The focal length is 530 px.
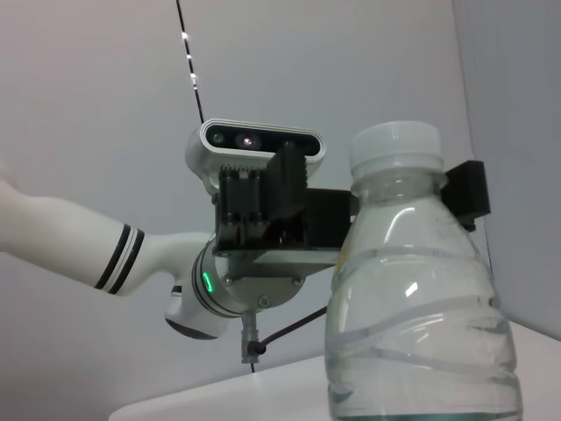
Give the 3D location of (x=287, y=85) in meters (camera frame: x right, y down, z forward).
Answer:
(0.002, -0.181, 0.761)

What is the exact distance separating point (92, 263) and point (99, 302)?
329 millimetres

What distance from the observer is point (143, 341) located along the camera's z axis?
740 millimetres

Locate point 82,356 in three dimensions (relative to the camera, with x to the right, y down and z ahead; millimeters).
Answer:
(-275, 196, 724)

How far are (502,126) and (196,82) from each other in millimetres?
425

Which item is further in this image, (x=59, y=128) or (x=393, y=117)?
(x=393, y=117)

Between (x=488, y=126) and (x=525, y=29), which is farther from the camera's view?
(x=488, y=126)

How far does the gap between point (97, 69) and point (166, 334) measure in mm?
369

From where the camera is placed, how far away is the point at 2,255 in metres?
0.693

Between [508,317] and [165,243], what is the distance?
1.961 feet

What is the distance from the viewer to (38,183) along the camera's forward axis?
69.4 centimetres

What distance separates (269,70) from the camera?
75.3cm

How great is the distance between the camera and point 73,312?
28.22 inches

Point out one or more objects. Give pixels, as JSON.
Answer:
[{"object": "bottle", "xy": [413, 289]}]

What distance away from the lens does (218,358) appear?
2.521 ft

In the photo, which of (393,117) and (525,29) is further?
(393,117)

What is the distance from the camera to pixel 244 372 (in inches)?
30.78

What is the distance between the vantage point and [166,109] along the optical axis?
2.372 ft
